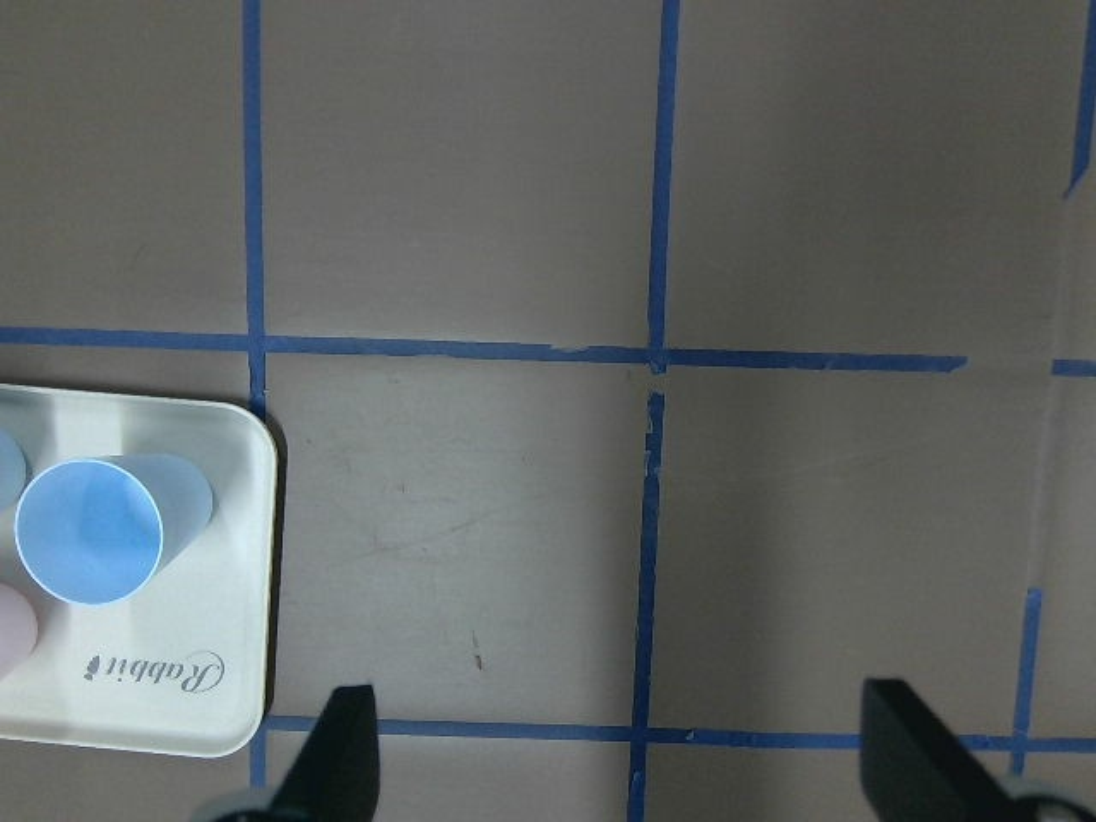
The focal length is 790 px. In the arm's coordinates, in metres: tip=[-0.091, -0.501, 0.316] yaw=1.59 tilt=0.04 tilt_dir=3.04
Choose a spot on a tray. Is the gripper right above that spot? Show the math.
Tray: pixel (158, 672)
Where the gripper would land: (575, 471)
Offset right in the image ≈ -0.264 m
Offset up in the image ≈ -0.122 m
Image right, in the arm's axes = (cos(yaw), sin(yaw)) = (cos(1.59), sin(1.59)) = (-0.019, 1.000)
Image up, in the arm's axes = (-sin(yaw), cos(yaw)) = (-1.000, -0.019)
Move = offset right × image right + offset up × image up = -0.264 × (-0.019, 1.000) + (-0.122) × (-1.000, -0.019) = (0.127, -0.262) m
Target = tip + move = (-0.091, -0.501) + (0.127, -0.262) = (0.036, -0.763) m
Distance to move = √(0.127² + (-0.262)²) = 0.291 m
Lined up (within 0.02 m)? 0.291 ≥ 0.02, so no
